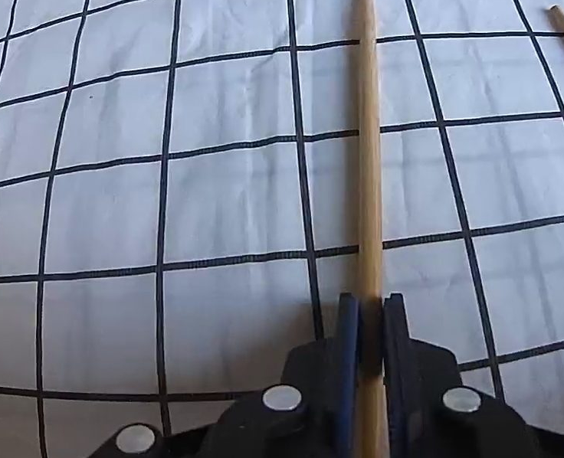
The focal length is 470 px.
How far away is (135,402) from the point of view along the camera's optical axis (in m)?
0.128

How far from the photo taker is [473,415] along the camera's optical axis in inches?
2.81

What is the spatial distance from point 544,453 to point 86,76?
192mm

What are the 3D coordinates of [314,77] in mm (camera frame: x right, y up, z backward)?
(10, 52, -157)

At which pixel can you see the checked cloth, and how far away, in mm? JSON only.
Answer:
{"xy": [142, 152], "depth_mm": 156}

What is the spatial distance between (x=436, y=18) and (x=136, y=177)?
0.124 meters

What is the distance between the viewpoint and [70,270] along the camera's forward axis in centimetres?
14.6

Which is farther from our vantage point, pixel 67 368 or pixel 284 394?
pixel 67 368

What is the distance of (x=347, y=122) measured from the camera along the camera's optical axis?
149 millimetres

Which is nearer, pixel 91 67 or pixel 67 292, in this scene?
pixel 67 292

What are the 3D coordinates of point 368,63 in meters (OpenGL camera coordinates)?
(0.029, 0.057, -0.153)

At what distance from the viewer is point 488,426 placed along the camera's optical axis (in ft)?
0.224

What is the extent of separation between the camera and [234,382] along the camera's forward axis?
12.6cm

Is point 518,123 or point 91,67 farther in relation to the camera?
point 91,67

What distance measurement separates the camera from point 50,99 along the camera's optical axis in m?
0.172

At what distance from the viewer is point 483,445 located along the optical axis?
0.064m

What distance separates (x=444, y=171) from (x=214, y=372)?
0.092 meters

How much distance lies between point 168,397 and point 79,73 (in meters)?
0.129
